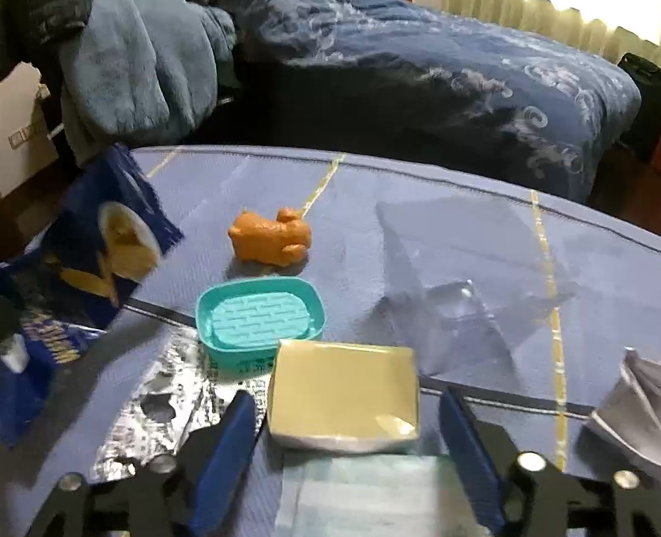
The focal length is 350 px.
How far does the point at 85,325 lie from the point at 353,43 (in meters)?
0.538

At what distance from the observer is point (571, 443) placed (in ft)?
0.361

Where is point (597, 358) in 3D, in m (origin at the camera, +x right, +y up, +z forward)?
(0.142, -0.044, 0.140)

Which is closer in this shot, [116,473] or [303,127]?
[116,473]

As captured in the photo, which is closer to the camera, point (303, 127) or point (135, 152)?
point (135, 152)

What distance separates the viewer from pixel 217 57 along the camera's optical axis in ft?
1.809

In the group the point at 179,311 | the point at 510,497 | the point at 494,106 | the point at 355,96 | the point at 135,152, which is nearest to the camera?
the point at 510,497

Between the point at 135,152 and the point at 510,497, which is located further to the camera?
the point at 135,152

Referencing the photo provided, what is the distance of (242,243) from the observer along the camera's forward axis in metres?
0.180

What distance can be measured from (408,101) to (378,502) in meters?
0.453

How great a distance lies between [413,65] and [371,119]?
0.346 ft

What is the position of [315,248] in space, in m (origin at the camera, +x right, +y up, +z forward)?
(-0.008, 0.011, 0.198)

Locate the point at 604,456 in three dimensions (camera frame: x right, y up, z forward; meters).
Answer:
(0.123, -0.081, 0.102)

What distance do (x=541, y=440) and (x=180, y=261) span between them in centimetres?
20.9

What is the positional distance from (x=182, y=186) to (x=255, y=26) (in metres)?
0.494

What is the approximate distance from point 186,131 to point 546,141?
1.812 feet

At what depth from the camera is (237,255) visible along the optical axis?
0.185 m

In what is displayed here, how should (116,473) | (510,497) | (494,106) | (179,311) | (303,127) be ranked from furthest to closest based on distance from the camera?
(303,127), (494,106), (179,311), (116,473), (510,497)

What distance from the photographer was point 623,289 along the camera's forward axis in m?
0.175

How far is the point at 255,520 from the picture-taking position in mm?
98

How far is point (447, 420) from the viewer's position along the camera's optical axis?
0.334 ft

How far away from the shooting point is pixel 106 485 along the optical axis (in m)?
0.063

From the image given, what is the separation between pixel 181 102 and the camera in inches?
20.10
